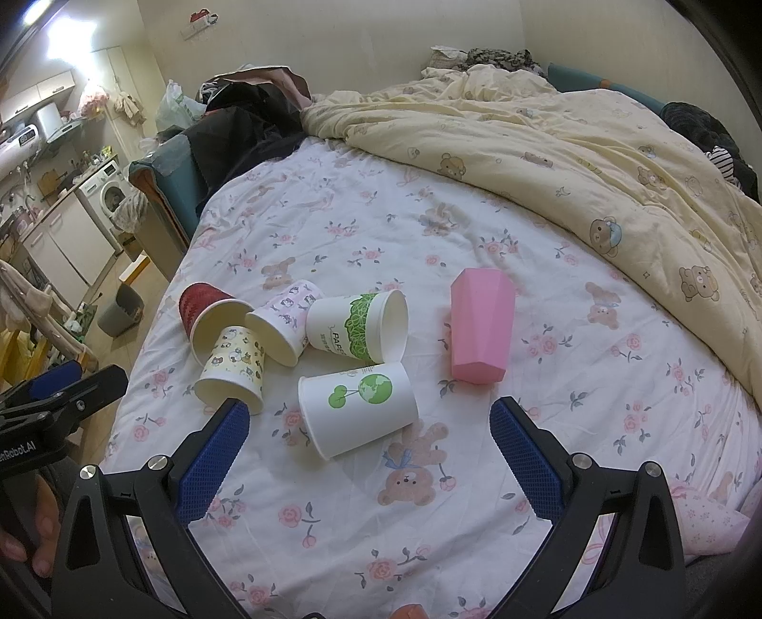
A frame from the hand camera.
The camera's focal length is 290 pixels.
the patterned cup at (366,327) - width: 56 millimetres
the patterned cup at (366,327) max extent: 96 millimetres
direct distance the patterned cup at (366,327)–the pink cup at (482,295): 106 millimetres
